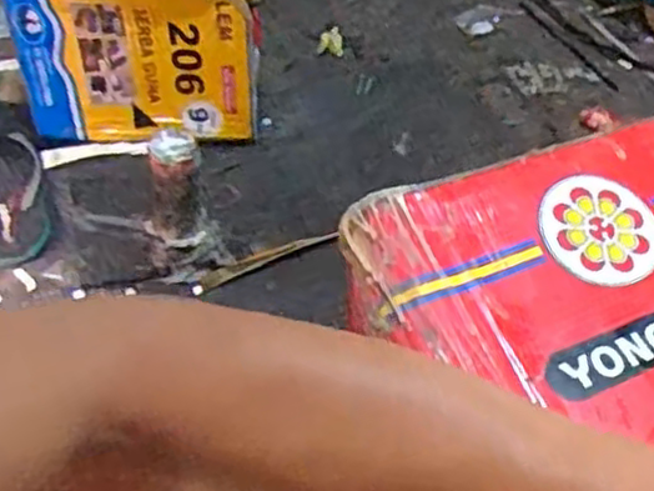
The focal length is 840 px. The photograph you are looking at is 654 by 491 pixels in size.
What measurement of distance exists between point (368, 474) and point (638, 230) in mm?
213

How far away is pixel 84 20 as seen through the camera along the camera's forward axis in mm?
970

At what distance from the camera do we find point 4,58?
3.871 feet

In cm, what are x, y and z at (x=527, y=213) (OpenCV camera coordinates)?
(10.3, -1.7, 42.4)

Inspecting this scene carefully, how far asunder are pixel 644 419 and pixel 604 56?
1.010 meters

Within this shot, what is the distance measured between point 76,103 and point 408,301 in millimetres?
771

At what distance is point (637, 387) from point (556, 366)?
1.52 inches

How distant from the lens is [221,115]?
105.8cm

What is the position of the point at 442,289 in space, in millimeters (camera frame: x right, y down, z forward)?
(55, 21, 396)

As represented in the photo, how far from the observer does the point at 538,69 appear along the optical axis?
125.1 centimetres

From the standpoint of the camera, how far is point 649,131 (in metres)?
0.463

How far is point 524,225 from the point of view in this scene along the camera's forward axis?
0.420m

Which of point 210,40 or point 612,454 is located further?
point 210,40

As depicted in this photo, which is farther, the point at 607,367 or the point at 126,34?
the point at 126,34

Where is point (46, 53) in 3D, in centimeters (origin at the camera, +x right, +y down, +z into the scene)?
(-30.9, -21.4, 101.3)

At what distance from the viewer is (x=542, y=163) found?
443mm

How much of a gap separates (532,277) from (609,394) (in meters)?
0.070

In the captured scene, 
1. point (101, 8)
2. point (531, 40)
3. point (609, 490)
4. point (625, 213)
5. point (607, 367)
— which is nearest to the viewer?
point (609, 490)

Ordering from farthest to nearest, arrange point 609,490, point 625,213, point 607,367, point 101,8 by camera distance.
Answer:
1. point 101,8
2. point 625,213
3. point 607,367
4. point 609,490

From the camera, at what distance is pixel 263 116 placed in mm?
1131

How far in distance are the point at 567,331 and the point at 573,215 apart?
2.72 inches

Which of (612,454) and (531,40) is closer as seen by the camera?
(612,454)

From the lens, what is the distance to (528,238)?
41.7cm
